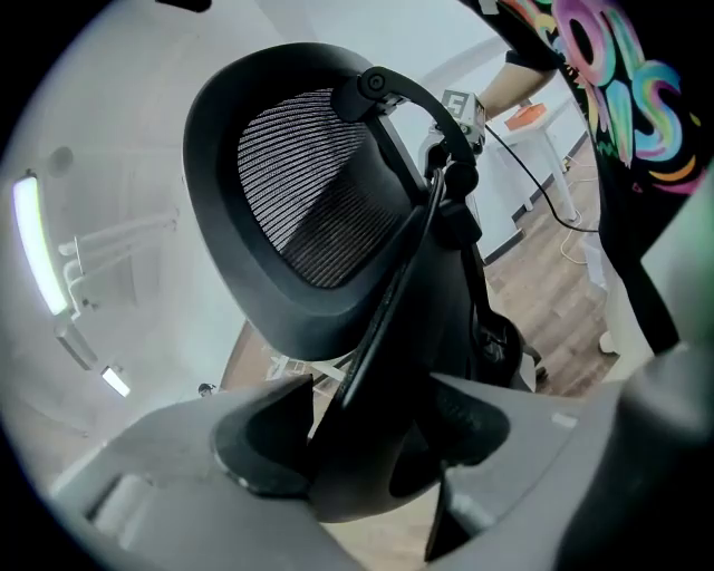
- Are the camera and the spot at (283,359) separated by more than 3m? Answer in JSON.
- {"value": false}
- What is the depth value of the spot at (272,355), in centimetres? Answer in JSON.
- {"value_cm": 214.4}
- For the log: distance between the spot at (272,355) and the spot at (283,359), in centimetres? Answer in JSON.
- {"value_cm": 35.5}
